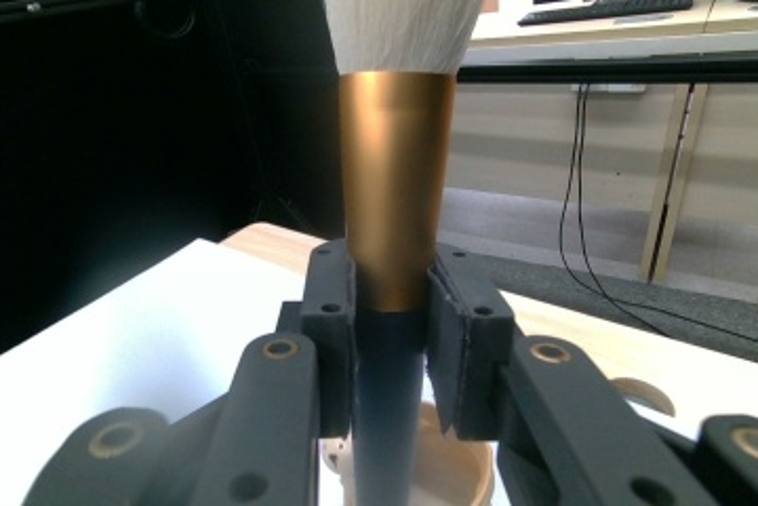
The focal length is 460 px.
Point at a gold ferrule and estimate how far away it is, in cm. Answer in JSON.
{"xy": [394, 102], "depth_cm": 7.2}
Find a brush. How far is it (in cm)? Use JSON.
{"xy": [399, 36], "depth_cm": 7.1}
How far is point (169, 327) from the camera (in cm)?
48.3
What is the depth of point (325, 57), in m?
1.193
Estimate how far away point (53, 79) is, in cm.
103.7
